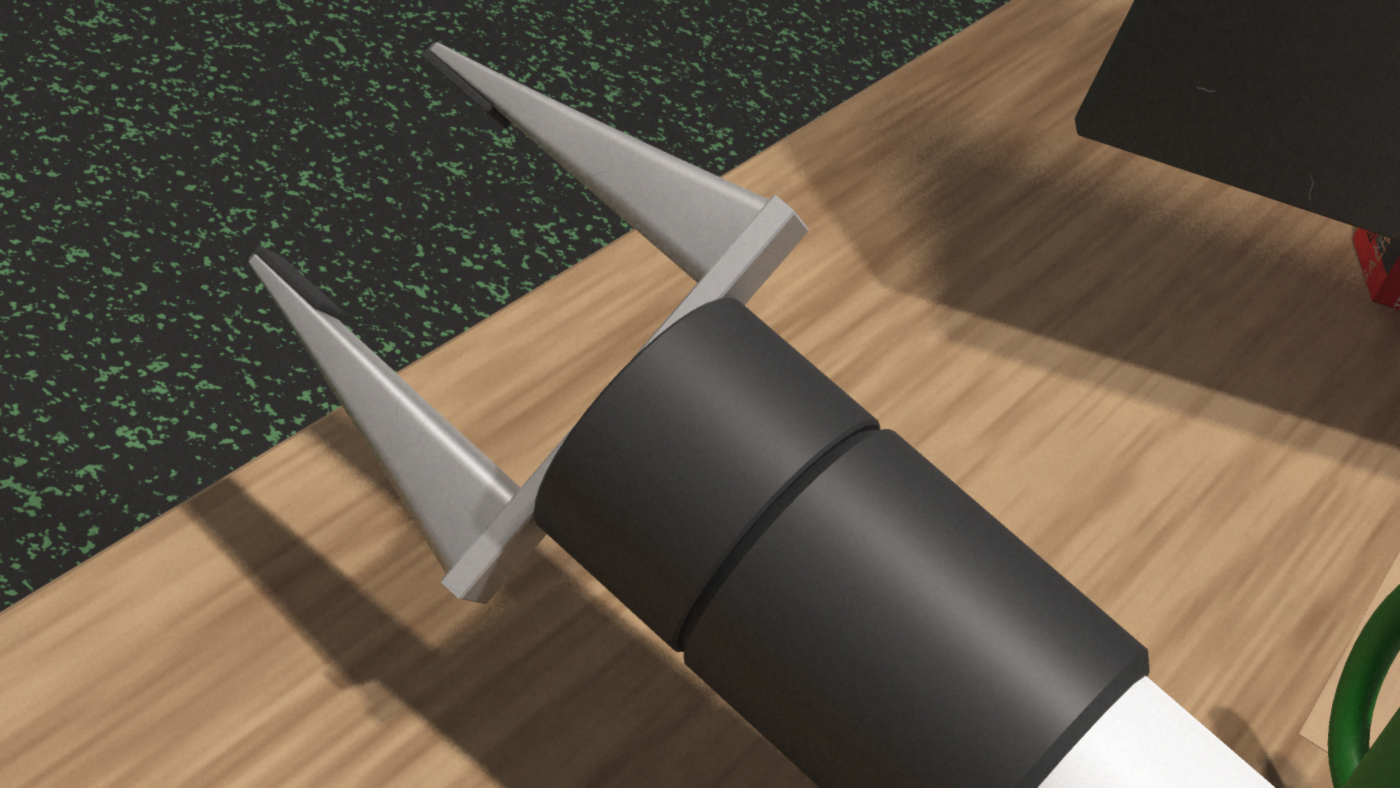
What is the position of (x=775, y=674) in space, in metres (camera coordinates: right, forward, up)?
(0.014, 0.487, -0.054)

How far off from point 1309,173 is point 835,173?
0.168m

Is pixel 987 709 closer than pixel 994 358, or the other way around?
pixel 987 709

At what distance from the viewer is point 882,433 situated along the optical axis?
1.655ft

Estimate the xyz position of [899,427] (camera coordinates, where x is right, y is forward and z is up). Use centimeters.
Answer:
(5.5, 70.2, -0.9)

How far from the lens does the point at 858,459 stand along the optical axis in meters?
0.494

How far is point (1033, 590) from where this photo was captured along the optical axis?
0.487 metres

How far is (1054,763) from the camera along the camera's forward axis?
1.544 ft

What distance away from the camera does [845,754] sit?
0.484m

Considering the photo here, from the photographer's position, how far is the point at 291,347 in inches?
80.48

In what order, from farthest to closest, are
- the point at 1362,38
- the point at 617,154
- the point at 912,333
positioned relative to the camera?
1. the point at 912,333
2. the point at 1362,38
3. the point at 617,154

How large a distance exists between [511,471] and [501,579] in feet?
0.325

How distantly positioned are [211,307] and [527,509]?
1574 mm

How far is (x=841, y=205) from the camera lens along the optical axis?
78.5 cm

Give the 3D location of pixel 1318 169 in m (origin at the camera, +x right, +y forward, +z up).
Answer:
(0.166, 0.682, 0.060)

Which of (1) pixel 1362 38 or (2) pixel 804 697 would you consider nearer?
(2) pixel 804 697

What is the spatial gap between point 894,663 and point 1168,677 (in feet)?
0.653

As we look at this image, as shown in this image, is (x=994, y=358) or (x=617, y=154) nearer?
(x=617, y=154)

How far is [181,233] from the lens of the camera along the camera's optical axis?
2.112 metres

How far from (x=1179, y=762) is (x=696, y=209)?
147 millimetres

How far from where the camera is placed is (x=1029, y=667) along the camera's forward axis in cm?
47.5

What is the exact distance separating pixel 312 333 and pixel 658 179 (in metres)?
0.080

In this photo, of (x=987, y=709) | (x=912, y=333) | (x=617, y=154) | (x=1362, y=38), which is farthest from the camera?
(x=912, y=333)
